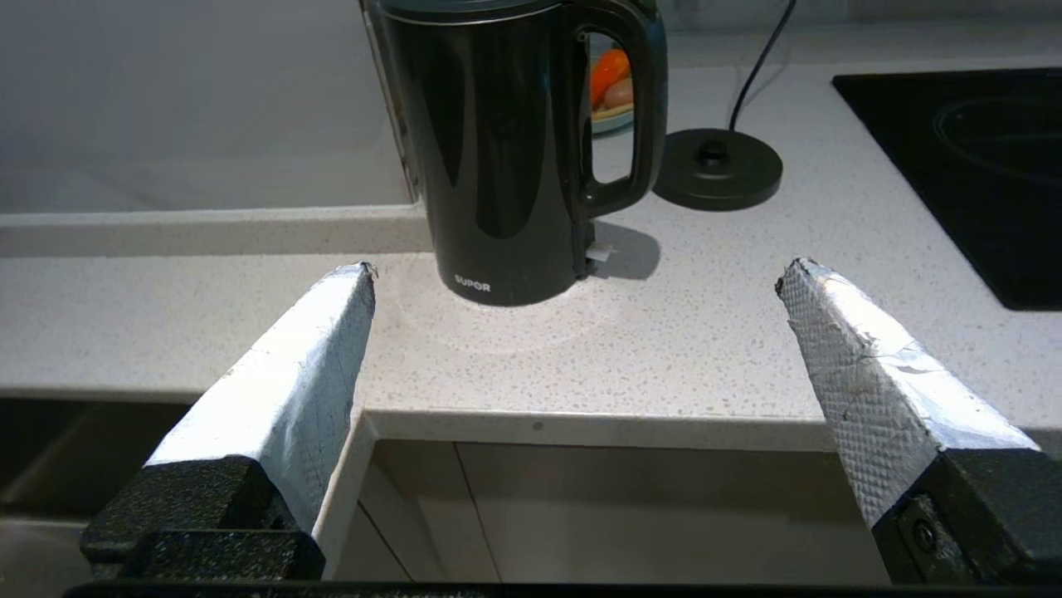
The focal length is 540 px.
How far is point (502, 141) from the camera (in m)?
0.35
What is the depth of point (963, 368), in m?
0.38
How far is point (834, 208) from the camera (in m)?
0.51
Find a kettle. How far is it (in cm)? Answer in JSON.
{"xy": [488, 55], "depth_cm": 30.8}
